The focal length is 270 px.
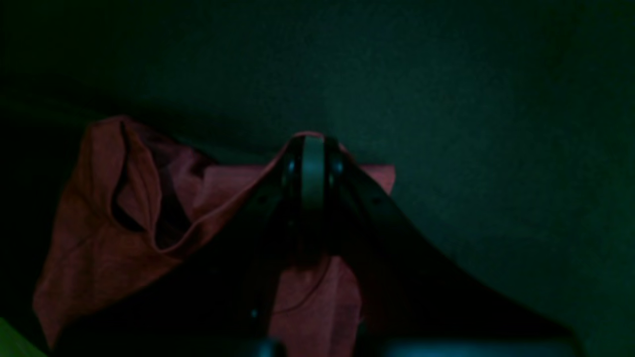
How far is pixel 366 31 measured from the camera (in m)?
0.17

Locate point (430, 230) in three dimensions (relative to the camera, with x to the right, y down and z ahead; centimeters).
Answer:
(7.7, 3.5, 18.6)

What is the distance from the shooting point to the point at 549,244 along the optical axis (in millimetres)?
178

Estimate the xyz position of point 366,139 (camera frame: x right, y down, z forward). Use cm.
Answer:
(3.2, -2.6, 18.1)

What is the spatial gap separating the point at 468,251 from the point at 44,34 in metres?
0.35

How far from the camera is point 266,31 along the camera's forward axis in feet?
0.58

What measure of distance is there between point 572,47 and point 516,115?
49 millimetres

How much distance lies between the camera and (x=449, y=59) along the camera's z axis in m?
0.17

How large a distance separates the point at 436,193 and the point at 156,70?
213 millimetres

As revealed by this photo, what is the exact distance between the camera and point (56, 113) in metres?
0.21

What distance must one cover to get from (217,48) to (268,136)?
6.9cm

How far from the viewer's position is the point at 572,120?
16.6 cm

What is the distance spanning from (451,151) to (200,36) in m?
0.18

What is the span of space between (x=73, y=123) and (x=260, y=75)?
0.15 meters

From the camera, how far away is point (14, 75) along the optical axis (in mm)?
208

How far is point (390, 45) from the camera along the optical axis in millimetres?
171

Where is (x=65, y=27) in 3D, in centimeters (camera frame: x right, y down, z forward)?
(-18.6, -11.2, 19.7)

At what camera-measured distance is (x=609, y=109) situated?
163 mm
